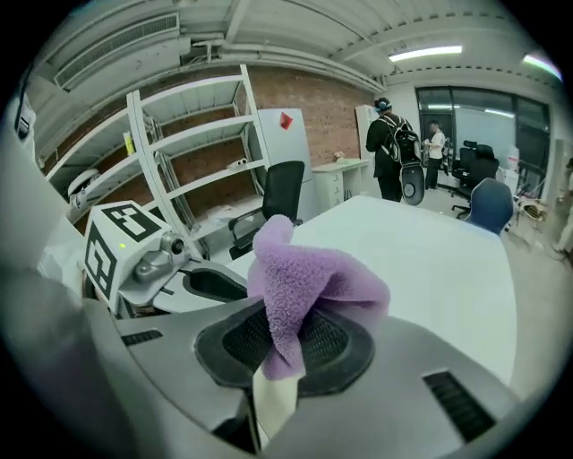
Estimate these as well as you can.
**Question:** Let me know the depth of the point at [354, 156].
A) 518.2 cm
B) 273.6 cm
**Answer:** B

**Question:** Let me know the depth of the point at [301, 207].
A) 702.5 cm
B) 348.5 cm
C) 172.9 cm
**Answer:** C

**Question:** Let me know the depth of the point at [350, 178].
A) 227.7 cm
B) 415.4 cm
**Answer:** A

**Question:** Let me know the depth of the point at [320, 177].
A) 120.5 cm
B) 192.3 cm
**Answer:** B

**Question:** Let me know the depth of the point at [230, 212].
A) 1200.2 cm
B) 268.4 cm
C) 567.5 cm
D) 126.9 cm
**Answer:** D

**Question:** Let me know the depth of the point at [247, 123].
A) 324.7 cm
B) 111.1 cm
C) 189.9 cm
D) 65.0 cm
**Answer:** B

